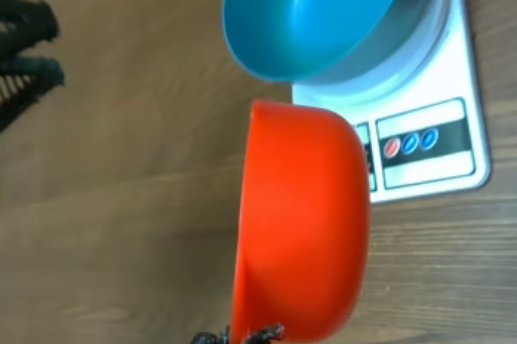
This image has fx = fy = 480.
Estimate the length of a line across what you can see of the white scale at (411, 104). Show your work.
True size ≈ 14.8 cm
Edge pixels: (293, 90), (472, 63)
Size in the image = √((472 - 293)² + (90 - 63)²) = 181 px
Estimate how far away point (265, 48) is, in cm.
40.4
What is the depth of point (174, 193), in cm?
56.3
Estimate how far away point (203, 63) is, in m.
0.57
